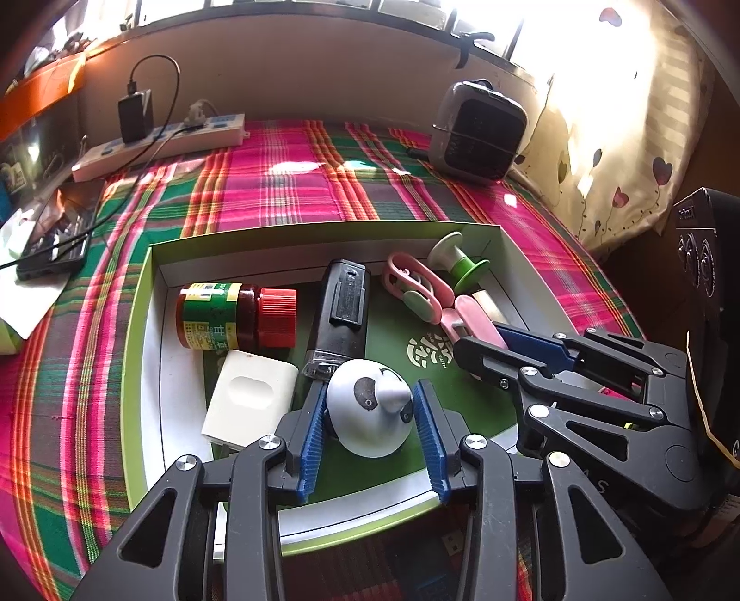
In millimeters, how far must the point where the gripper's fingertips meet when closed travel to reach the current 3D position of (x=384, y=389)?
27

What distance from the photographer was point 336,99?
377mm

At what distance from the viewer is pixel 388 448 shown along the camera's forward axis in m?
0.10

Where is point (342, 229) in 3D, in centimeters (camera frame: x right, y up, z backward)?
(-1.5, 4.9, -15.8)

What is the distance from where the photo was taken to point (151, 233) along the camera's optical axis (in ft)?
0.54

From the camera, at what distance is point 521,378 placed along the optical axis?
10.4cm

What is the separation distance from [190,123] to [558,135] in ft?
2.17

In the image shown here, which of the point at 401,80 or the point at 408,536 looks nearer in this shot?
the point at 408,536

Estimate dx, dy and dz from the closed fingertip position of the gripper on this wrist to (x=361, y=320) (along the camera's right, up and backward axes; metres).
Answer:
(-0.003, 0.032, -0.004)

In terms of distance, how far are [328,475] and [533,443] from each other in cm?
8.3

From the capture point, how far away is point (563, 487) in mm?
50

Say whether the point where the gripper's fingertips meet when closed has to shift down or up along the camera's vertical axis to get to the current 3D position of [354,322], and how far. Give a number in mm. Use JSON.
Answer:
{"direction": "up", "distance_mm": 31}

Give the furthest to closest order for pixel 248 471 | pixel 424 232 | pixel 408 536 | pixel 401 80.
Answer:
pixel 401 80
pixel 424 232
pixel 408 536
pixel 248 471

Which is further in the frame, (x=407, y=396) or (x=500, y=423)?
(x=500, y=423)

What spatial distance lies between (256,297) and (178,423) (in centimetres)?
7.0

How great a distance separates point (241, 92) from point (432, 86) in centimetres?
33.1

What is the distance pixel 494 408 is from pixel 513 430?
0.02 m

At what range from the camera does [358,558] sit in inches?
3.45

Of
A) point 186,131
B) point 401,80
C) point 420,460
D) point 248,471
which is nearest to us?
point 248,471

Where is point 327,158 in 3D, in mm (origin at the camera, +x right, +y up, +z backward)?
(-47, 178, -288)

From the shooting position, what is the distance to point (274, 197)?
21.8cm

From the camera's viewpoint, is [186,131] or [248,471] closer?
[248,471]

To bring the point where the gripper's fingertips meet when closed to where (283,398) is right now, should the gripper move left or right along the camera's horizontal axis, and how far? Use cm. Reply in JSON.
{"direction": "left", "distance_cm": 3.3}

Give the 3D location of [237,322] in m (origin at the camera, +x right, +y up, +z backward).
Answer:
(-0.055, -0.004, -0.111)

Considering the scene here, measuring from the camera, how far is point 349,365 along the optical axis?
0.11 metres

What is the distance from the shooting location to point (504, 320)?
173mm

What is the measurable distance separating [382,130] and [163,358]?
45.4 centimetres
